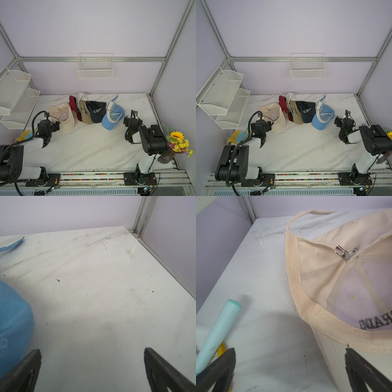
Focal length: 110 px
What's the distance between pixel column 185, row 244 and pixel column 28, row 227 (m)? Answer in a sentence.
From pixel column 185, row 244 to pixel column 28, row 227 it is 0.408 m.
From the camera's point of view, is pixel column 64, row 261 more than 0.4 m away?
no
Not the pixel distance, the real one: how far is pixel column 117, row 285 from pixel column 143, row 247 (m)? Answer in a sentence.
In the real scene, pixel column 117, row 285 and pixel column 143, row 247 are separated by 0.158 m, point to point.
Given pixel column 62, row 381 and pixel column 143, row 247, return the one closer to the camera. Answer in a sentence.
Of pixel column 62, row 381 and pixel column 143, row 247, the camera is closer to pixel column 62, row 381.
Which one is deeper in the image, pixel column 52, row 274 or pixel column 28, row 227? Answer in a sentence.
Of the two, pixel column 28, row 227 and pixel column 52, row 274, the farther is pixel column 28, row 227.
Pixel column 185, row 244: more than 0.5 m from the lens or not?
no
What's the z-distance of pixel column 117, row 285 from the camera (m)? Tell me briefly.
Pixel column 117, row 285 sits 0.211 m from the camera.
